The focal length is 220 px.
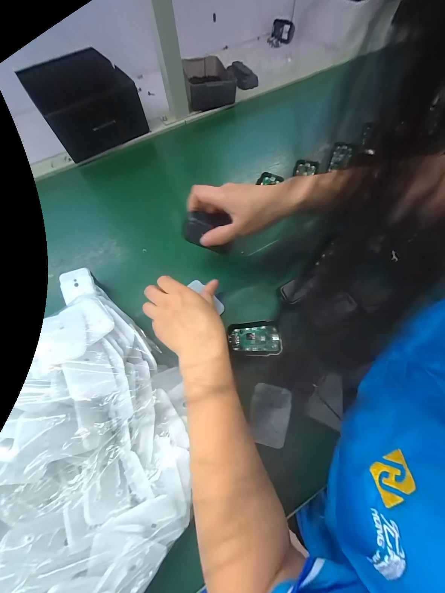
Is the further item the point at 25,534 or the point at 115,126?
the point at 115,126

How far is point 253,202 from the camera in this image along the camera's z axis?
24.9 cm

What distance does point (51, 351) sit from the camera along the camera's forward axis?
224 mm

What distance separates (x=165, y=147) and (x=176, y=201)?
0.21 m

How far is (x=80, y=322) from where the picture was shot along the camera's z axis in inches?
10.14

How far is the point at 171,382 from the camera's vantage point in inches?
10.11

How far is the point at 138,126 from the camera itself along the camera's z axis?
47.6 cm

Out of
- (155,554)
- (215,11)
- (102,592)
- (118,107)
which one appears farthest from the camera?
(215,11)

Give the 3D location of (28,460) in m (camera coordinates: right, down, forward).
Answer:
(-0.166, 0.141, 0.184)

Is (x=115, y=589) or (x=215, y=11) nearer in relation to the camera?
(x=115, y=589)

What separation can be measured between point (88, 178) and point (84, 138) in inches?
3.55

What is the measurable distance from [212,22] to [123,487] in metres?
1.01

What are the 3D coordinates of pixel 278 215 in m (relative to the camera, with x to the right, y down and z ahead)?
(0.066, -0.096, 0.252)

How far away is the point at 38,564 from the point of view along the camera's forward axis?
6.31 inches

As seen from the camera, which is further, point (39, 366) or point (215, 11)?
point (215, 11)

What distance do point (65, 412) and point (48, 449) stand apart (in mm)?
31

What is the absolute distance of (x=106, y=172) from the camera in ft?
1.65

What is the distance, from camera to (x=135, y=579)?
180 millimetres

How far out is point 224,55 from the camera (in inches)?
27.24

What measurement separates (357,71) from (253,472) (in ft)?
2.97

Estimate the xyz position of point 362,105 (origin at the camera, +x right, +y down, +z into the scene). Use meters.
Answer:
(0.419, -0.572, 0.642)

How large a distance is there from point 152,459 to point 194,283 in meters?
0.22

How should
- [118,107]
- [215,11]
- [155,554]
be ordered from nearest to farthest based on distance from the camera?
1. [155,554]
2. [118,107]
3. [215,11]
